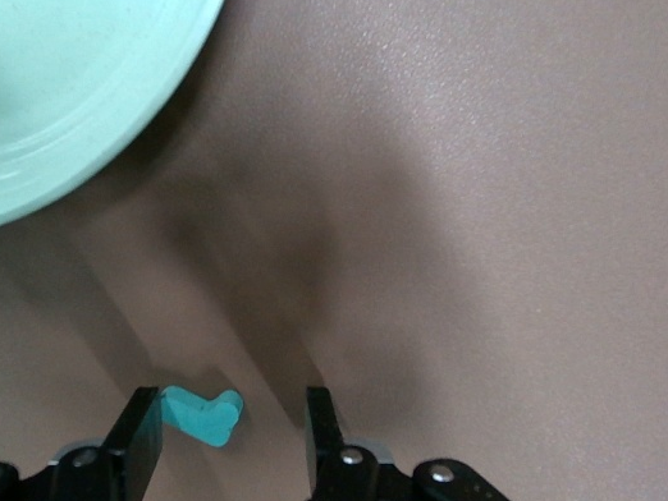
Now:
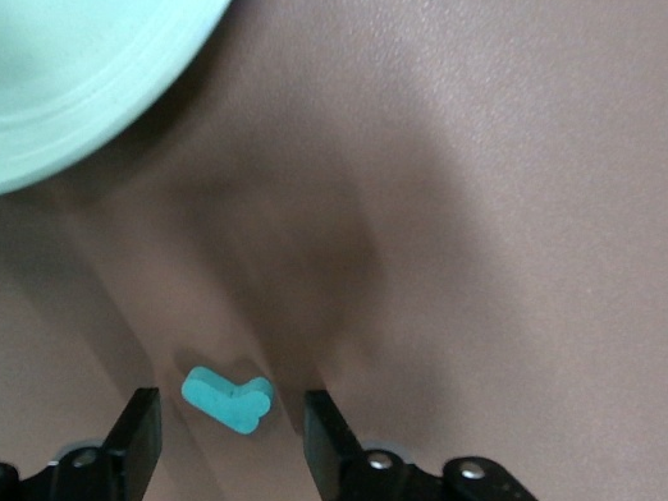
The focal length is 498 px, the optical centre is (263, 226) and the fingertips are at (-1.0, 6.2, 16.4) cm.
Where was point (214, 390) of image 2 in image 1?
[187, 405]
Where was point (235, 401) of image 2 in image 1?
[205, 415]
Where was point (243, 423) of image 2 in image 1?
[216, 436]
